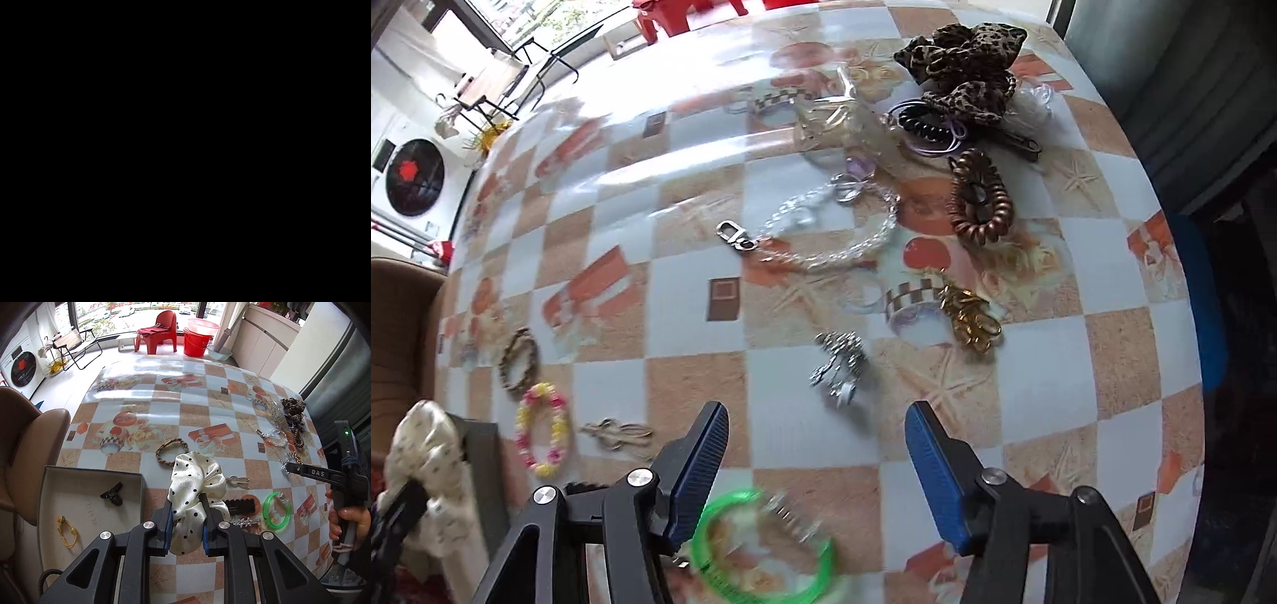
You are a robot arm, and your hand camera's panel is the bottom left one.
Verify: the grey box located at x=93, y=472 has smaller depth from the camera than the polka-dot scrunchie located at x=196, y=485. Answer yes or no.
No.
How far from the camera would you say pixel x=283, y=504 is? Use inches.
Approximately 9.9in.
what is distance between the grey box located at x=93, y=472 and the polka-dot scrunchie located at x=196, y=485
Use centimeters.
About 18.3cm.
